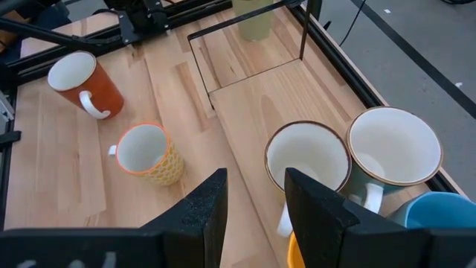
Question: Please report the up or down distance, in the wrist camera image, between the gripper's pointing line and the blue mug @ <440, 209>. [centimeters] Answer in JSON. Use signs: + is up.
Answer: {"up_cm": -12.0}

Question: how much distance between gripper fingers and the white mug @ <306, 148>
[centimeters] Answer in JSON.
Answer: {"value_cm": 18.4}

Question: How far do I shift left or right to line up with the blue mug @ <440, 209>, in centimeters? Answer in JSON. Positive means right.
Answer: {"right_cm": 22.5}

